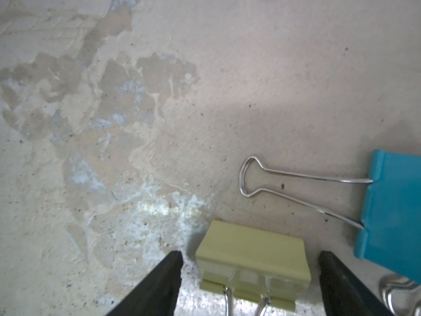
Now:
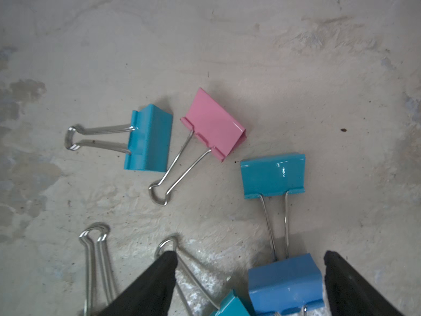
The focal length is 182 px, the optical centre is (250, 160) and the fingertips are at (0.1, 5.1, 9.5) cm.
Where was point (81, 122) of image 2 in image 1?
[262, 149]
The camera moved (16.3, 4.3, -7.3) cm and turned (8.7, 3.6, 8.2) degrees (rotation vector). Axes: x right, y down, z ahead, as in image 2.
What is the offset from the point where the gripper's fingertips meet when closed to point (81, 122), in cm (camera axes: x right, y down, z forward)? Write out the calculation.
Match in image 1: (262, 149)
Lens distortion: small
Without the rotation = (262, 149) rotated by (-8.7, -3.6, -8.2) degrees = (251, 176)
Disparity in x = 251 − 81 = 170 px
Pixels from centre = 251 − 250 = 1 px
Depth = (focal length × move right − pixels from centre × move ahead) ÷ disparity = (182 × 16.3 − 1 × (-7.3)) ÷ 170 = (2966.6 − (-7.3)) ÷ 170 = 2973.9 ÷ 170 = 17.5 cm
Right of the camera ≈ -16.3 cm
Down from the camera ≈ -3.4 cm
Offset = (right, down, depth) − fingertips = (-16.3, -3.4, 17.5) − (0.1, 5.1, 9.5) = (-16.4, -8.5, 8.0) cm
If I closed now, would that point be between the fingertips? no
